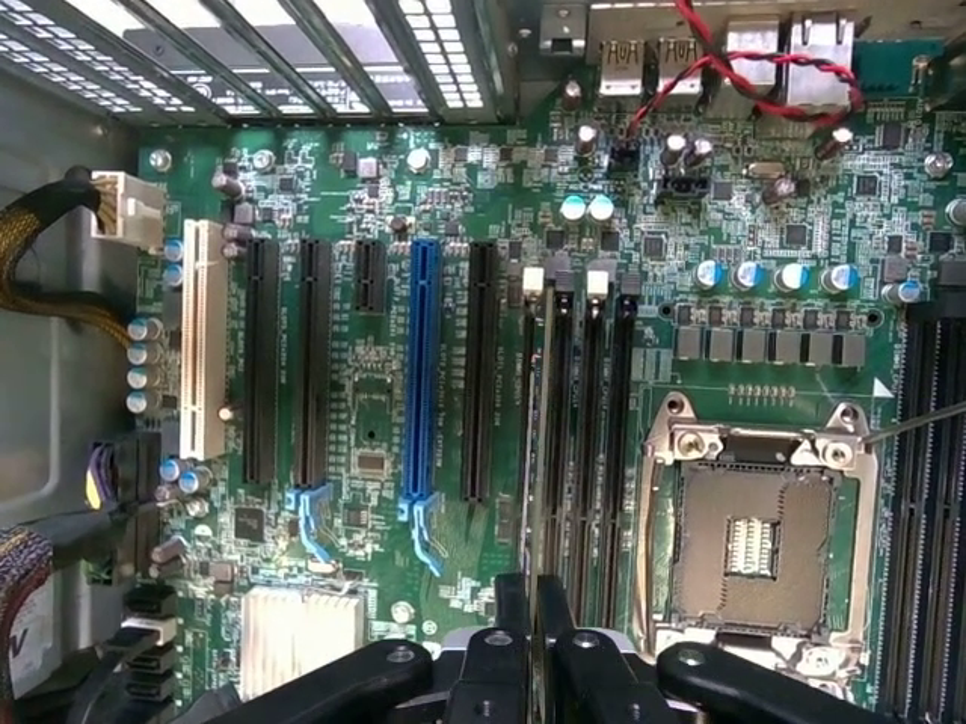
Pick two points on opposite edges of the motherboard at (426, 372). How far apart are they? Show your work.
Physical size ≈ 27.8 cm
Opposite edges: (131, 371), (927, 375)
Apparent size = √((927 − 131)² + (375 − 371)²) = 796 px
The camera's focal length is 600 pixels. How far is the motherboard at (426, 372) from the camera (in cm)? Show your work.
Depth = focal length × physical size / apparent size = 600 × 27.8 / 796 = 21.0 cm
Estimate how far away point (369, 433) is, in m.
0.220
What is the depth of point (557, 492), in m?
0.210
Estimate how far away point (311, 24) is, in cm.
14.8
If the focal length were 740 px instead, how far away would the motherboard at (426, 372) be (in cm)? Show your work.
Depth = focal length × physical size / apparent size = 740 × 27.8 / 796 = 25.8 cm
